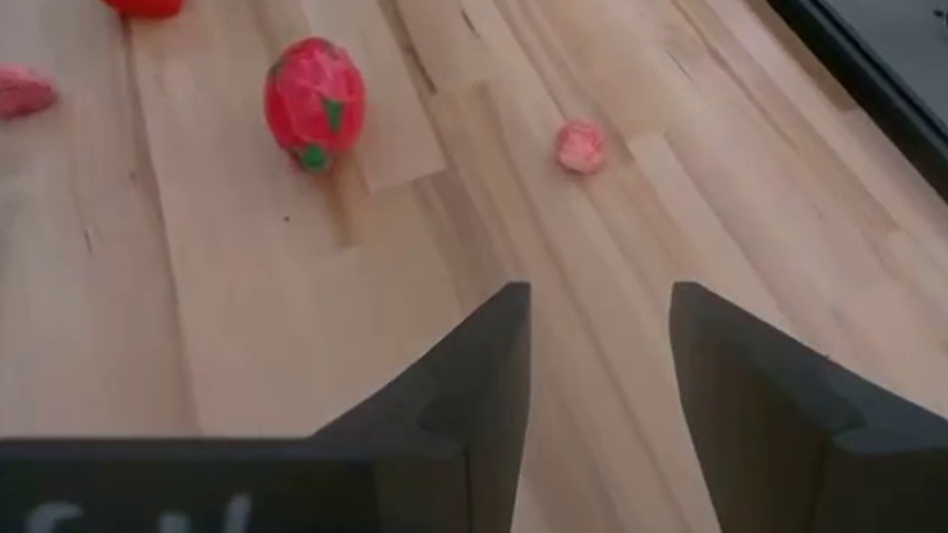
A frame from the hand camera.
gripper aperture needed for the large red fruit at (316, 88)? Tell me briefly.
It's about 5.1 cm across.
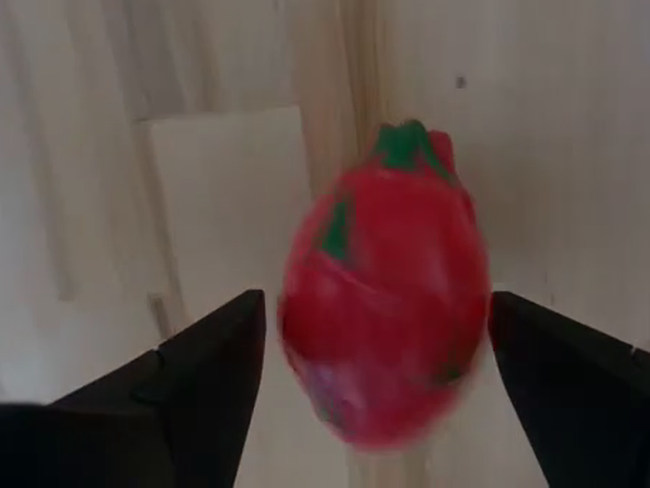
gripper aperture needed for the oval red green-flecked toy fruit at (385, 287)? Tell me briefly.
It's about 4.4 cm across.
